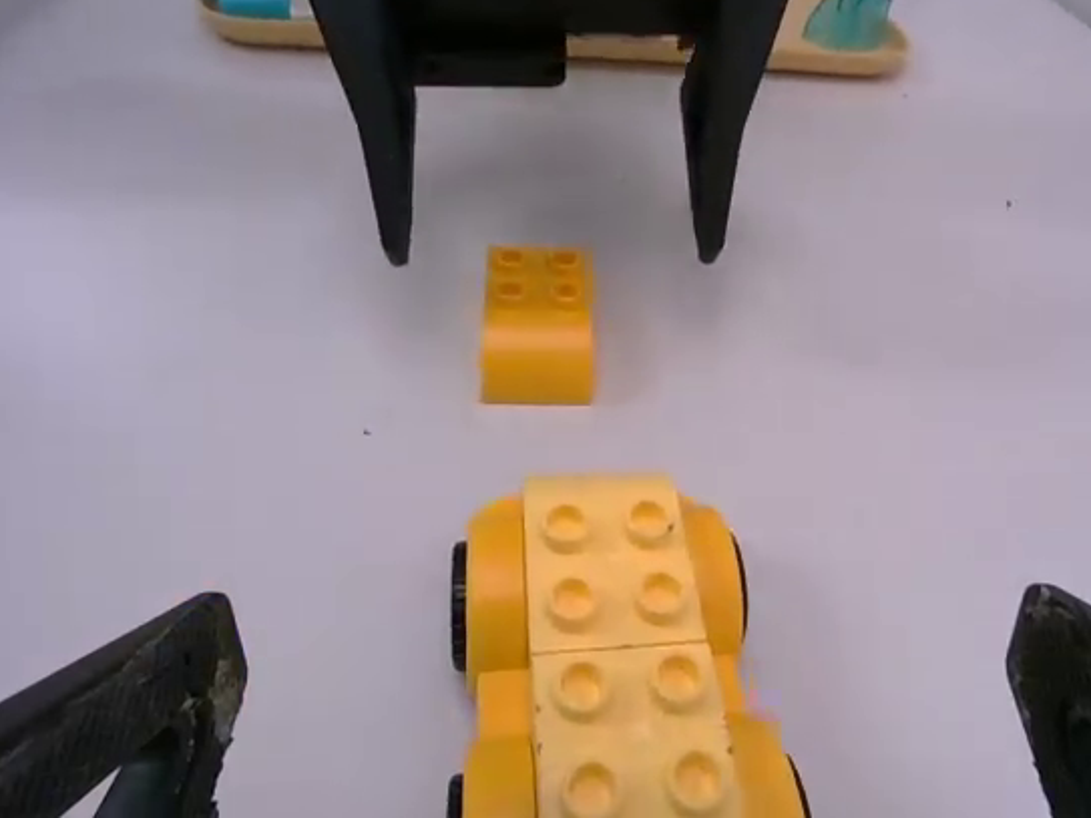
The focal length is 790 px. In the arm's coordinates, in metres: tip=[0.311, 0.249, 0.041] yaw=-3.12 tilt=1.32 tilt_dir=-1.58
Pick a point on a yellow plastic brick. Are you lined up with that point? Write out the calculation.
Yellow plastic brick: pixel (537, 310)
Where the gripper would land if lowered straight down: (601, 765)
Gap right in the image ≈ -0.019 m
Gap up in the image ≈ 0.130 m
Image right, in the arm's axes = (cos(yaw), sin(yaw)) = (cos(-3.12), sin(-3.12)) = (-1.000, -0.022)
Image up, in the arm's axes = (-sin(yaw), cos(yaw)) = (0.022, -1.000)
Move = gap right * image right + gap up * image up = -0.019 * (-1.000, -0.022) + 0.130 * (0.022, -1.000) = (0.022, -0.130) m
New position = tip + move = (0.311, 0.249) + (0.022, -0.130) = (0.333, 0.119) m
Distance to move = sqrt(0.022^2 + (-0.130)^2) = 0.132 m
Lined up (within 0.02 m)? 0.132 >= 0.02, so no
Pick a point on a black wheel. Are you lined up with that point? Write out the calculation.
Black wheel: pixel (463, 547)
Where the gripper would land if lowered straight down: (601, 765)
Gap right in the image ≈ -0.028 m
Gap up in the image ≈ 0.047 m
Image right, in the arm's axes = (cos(yaw), sin(yaw)) = (cos(-3.12), sin(-3.12)) = (-1.000, -0.022)
Image up, in the arm's axes = (-sin(yaw), cos(yaw)) = (0.022, -1.000)
Move = gap right * image right + gap up * image up = -0.028 * (-1.000, -0.022) + 0.047 * (0.022, -1.000) = (0.029, -0.046) m
New position = tip + move = (0.311, 0.249) + (0.029, -0.046) = (0.340, 0.203) m
Distance to move = sqrt(0.029^2 + (-0.046)^2) = 0.054 m
Lined up (within 0.02 m)? 0.054 >= 0.02, so no
